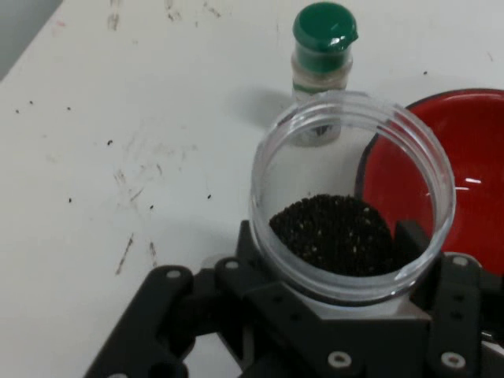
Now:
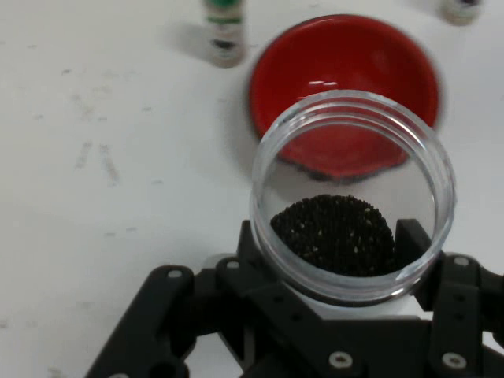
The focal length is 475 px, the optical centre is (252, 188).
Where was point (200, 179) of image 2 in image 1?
hidden
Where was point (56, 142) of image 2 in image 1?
[91, 236]
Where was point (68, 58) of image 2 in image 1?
[117, 126]
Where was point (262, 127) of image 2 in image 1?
hidden
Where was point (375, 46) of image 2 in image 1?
out of view
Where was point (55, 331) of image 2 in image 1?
out of view
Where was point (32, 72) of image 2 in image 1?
[71, 141]
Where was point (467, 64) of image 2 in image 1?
out of view
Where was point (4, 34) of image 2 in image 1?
[42, 92]
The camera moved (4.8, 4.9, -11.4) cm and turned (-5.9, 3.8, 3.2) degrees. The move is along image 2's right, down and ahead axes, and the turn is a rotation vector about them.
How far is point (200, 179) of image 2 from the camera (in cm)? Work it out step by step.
Match in image 1: hidden, so can't triangulate
Estimated depth ≈ 42.6 cm
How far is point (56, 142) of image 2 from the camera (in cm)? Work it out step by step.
Match in image 1: (91, 236)
Lens distortion: small
With the camera's turn undone = (91, 236) rotated by (5.9, -3.8, -3.2) degrees = (58, 197)
Disparity in y = 197 - 142 = 55 px
Pixels from centre = 197 - 188 = 9 px
Depth = (focal length * move down - pixels from centre * move ahead) / disparity = (475 * 4.9 - 9 * (-11.4)) / 55 = (2327.5 - (-102.6)) / 55 = 2430.1 / 55 = 44.2 cm
